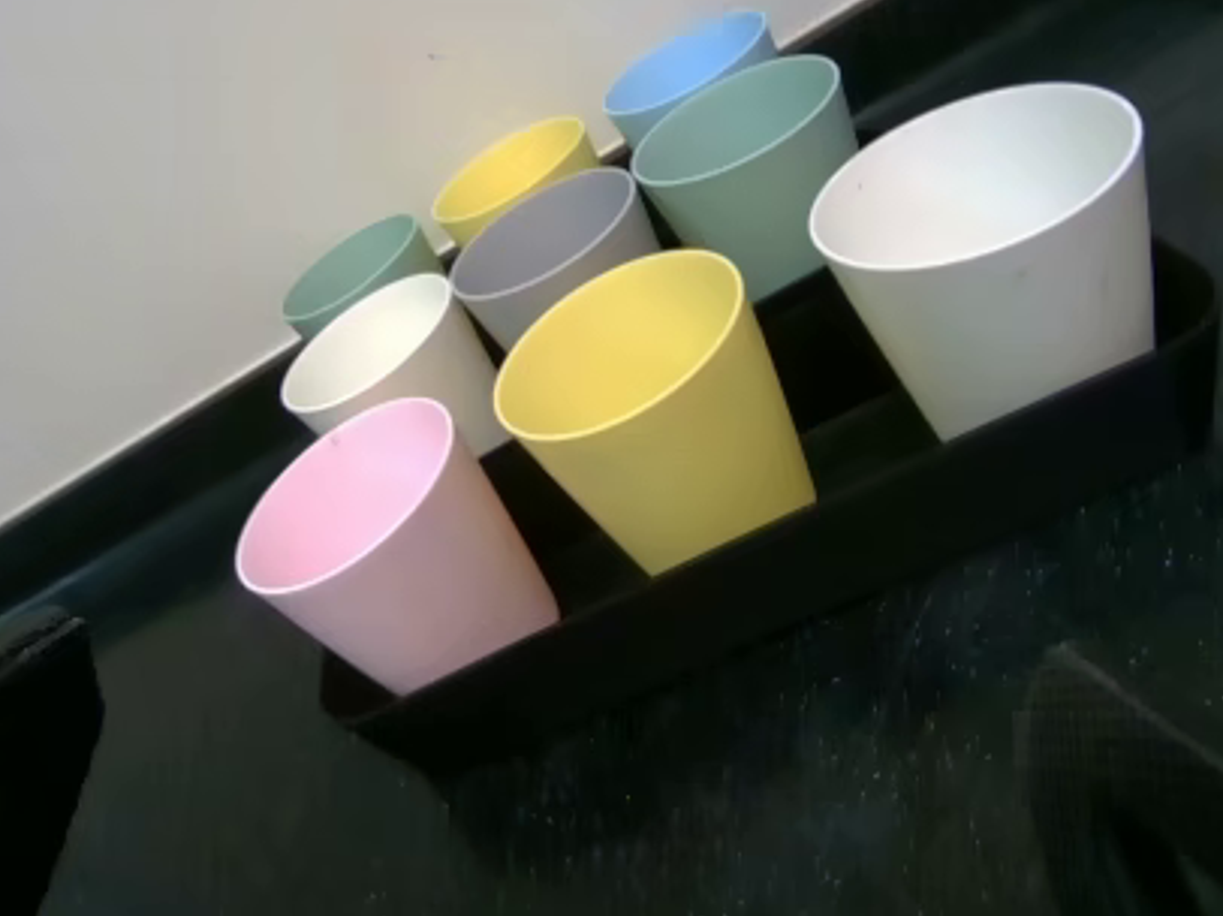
**Question:** Which way would a fan aimed from the yellow cup seen at (x=646, y=338) at the pink cup seen at (x=381, y=549) push the air, left or right as seen by the camera?
**Answer:** Left

**Question:** If you read the image row by row starting at the top edge, which of the yellow cup seen at (x=646, y=338) or the white cup seen at (x=989, y=176) comes up first?
**Answer:** The white cup

**Question:** If a pan meant to centre the white cup seen at (x=989, y=176) went the wrong way, which edge of the view would the white cup seen at (x=989, y=176) drift toward, right or left?
**Answer:** Right

**Question:** If the hand sits mid-frame, which side of it, left or right, has more room to spare because of the white cup seen at (x=989, y=176)?
**Answer:** Left

**Question:** Gust hitting the pink cup seen at (x=381, y=549) on its outward-facing side: would it move right or left in the photo?
**Answer:** Right

**Question:** Which side of the frame should the arm head for if it wants to touch the black tray seen at (x=923, y=501): left or right?
**Answer:** Right

